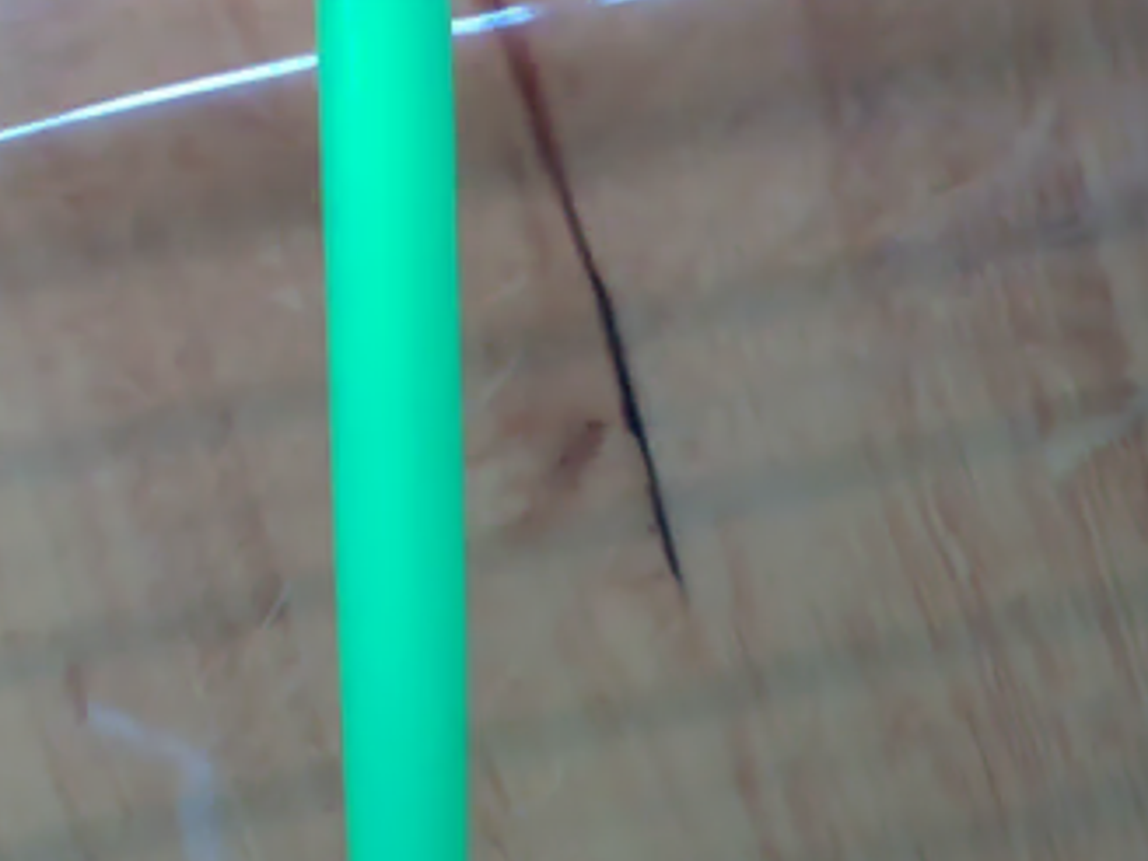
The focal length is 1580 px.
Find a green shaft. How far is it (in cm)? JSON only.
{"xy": [379, 8], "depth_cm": 13.8}
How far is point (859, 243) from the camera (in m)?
0.33
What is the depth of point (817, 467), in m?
0.33
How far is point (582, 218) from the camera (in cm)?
33.3
